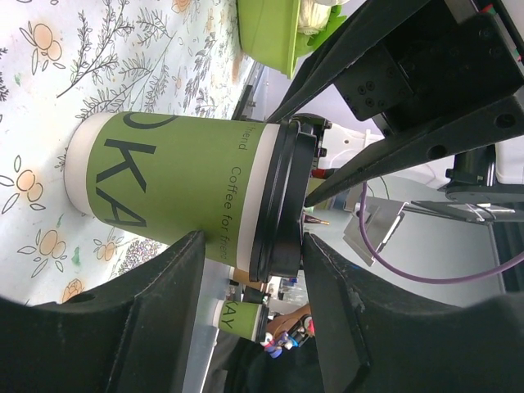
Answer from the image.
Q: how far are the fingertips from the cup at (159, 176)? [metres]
0.052
